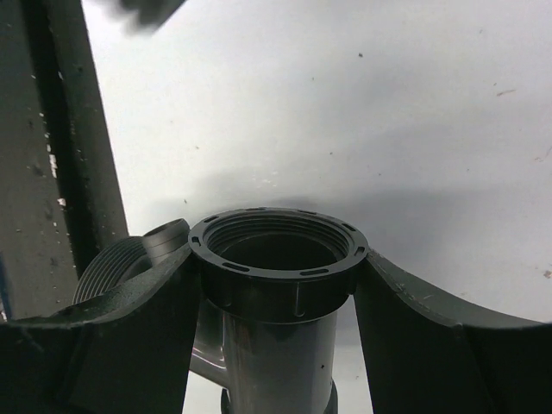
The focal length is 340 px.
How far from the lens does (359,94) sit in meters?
0.197

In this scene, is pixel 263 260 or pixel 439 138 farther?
pixel 439 138

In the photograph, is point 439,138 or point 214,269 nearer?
point 214,269

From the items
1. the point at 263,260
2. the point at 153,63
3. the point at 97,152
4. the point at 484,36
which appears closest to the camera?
the point at 263,260

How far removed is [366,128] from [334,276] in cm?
11.5

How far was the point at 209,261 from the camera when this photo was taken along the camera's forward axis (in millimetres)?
116

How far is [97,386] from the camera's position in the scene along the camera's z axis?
6.4 cm

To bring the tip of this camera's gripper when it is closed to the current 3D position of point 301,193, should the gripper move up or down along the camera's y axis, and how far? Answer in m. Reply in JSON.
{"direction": "up", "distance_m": 0.026}

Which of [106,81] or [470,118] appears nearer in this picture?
[470,118]

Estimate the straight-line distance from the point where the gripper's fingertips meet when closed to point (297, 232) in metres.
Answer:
0.015

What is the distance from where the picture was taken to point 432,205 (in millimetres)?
198

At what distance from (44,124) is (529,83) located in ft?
0.973

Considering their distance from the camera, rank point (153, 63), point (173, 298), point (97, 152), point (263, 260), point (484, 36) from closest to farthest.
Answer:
point (173, 298) < point (263, 260) < point (484, 36) < point (153, 63) < point (97, 152)

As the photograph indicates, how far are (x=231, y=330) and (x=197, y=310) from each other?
0.61 inches

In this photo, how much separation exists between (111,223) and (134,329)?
0.177 metres

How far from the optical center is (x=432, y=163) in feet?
0.643

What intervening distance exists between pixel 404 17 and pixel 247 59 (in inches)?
3.68

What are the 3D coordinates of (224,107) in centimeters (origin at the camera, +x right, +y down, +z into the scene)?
(-3.4, -6.2, 20.7)

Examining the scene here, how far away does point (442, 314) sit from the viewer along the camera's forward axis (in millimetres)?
72

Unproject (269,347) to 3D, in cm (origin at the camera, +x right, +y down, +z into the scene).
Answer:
(-0.4, 5.1, 12.4)

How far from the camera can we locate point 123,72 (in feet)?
0.696

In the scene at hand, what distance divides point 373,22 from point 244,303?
0.564ft

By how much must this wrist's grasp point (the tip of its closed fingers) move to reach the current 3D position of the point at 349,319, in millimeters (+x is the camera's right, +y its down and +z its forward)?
(45, 52, 61)

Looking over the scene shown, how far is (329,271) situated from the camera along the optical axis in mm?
115

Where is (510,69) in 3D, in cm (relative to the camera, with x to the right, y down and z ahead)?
(12.8, -7.8, 18.6)

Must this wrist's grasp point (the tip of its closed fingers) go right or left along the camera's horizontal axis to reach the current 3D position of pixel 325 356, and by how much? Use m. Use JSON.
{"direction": "right", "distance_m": 0.020}

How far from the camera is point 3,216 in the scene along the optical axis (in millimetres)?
229
